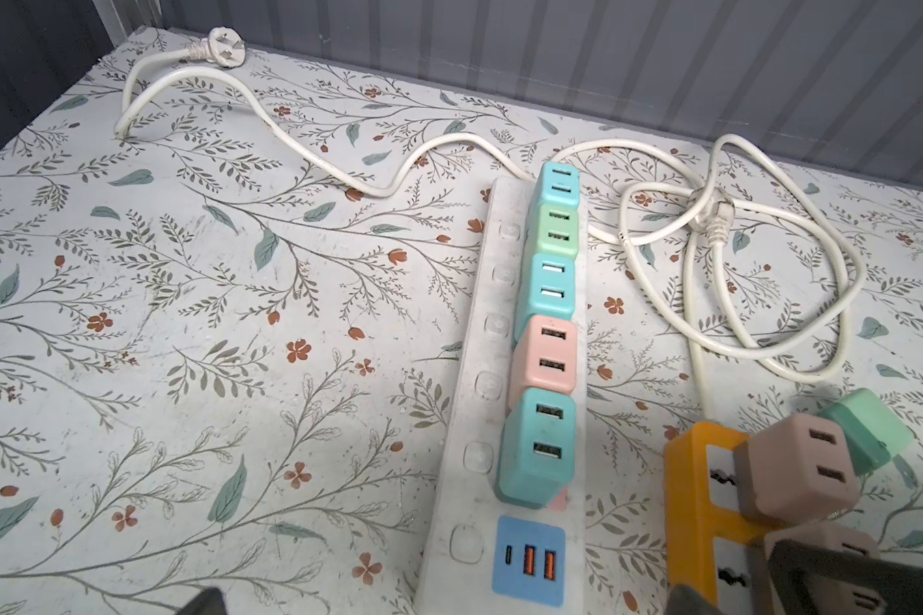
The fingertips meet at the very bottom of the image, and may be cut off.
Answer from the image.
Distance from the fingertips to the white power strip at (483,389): 16 centimetres.
